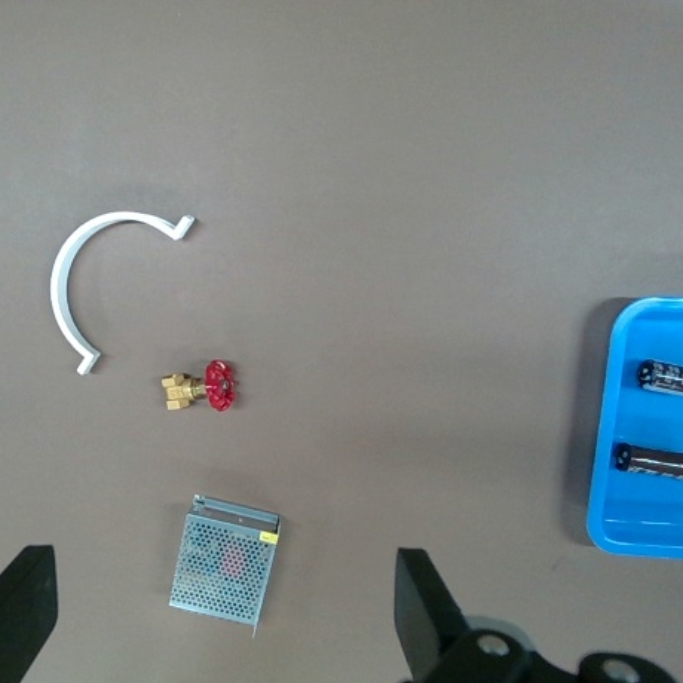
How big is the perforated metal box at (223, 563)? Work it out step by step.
Actual size ~ 12.3 cm
Endpoints: (212, 614), (237, 506)
Size in pixels = sqrt((237 - 212)**2 + (614 - 506)**2) = 111 px
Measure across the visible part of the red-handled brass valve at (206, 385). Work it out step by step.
Actual size ~ 7.6 cm
Endpoints: (162, 385), (235, 385)
Size in pixels = 235 - 162 = 73 px
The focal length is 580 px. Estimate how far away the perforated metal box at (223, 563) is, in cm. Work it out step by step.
Distance from the camera = focal length * actual size / size in pixels = 580 * 12.3 / 111 = 64.3 cm
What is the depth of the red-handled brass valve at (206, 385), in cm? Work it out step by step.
Distance from the camera = focal length * actual size / size in pixels = 580 * 7.6 / 73 = 60.4 cm
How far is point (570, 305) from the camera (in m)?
0.579
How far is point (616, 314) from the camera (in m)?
0.577
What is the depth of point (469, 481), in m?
0.615
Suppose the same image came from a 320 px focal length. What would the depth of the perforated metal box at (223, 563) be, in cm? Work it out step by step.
Distance from the camera = focal length * actual size / size in pixels = 320 * 12.3 / 111 = 35.5 cm
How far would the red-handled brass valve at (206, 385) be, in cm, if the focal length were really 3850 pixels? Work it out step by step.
Distance from the camera = focal length * actual size / size in pixels = 3850 * 7.6 / 73 = 400.8 cm
